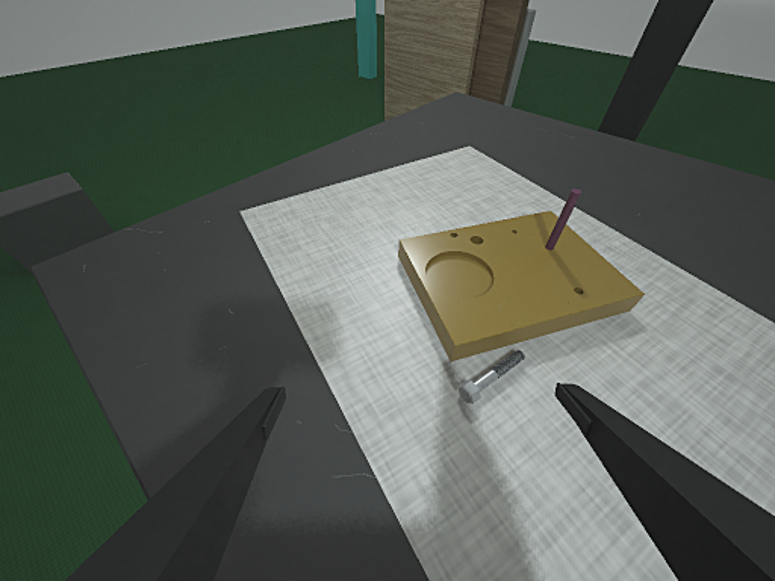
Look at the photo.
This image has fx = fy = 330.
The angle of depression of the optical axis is 48°.
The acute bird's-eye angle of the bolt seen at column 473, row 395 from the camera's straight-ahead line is 55°.
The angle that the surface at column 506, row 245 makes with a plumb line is 90°.
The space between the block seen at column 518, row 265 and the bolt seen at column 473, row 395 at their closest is 8 millimetres.
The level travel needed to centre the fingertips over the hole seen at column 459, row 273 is 149 millimetres.
